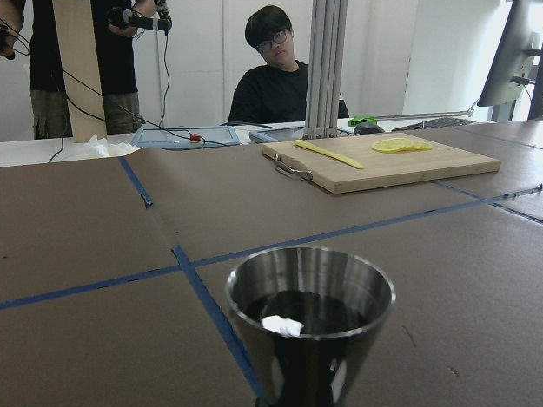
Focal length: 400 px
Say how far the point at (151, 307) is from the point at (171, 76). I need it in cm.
Approximately 243.8 centimeters.
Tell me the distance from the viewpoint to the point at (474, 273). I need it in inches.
Approximately 14.2 inches.
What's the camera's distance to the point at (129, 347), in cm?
Approximately 26.3 centimeters.
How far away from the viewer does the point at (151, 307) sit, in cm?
Approximately 30.3 centimeters.
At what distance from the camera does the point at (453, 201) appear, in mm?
Approximately 529 millimeters.
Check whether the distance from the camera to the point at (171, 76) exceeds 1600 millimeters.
Yes.
